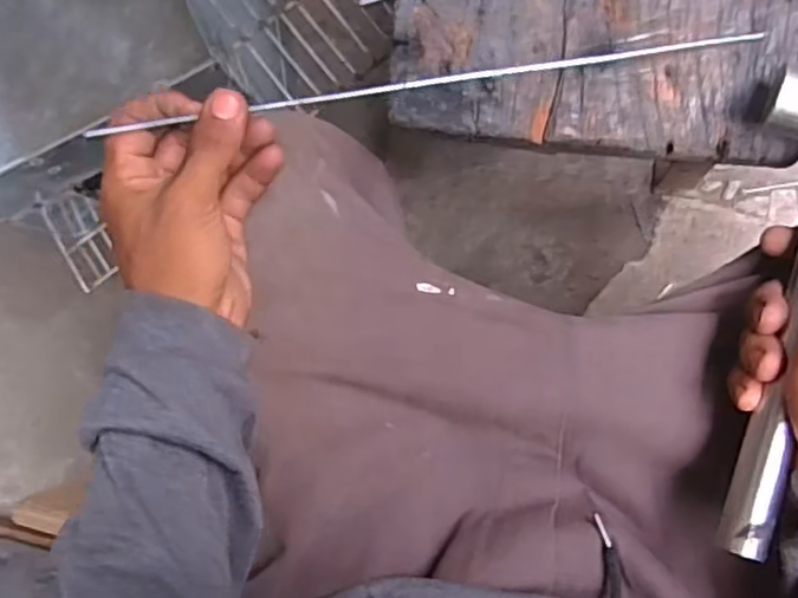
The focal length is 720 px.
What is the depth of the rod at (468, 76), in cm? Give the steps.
Opposite edges: (84, 134), (764, 36)
Real span ~ 39.6 cm
Span in the image = sqrt((764 - 84)**2 + (134 - 36)**2) = 687 px
Distance from the camera = focal length * real span / span in the image = 720 * 39.6 / 687 = 41.5 cm
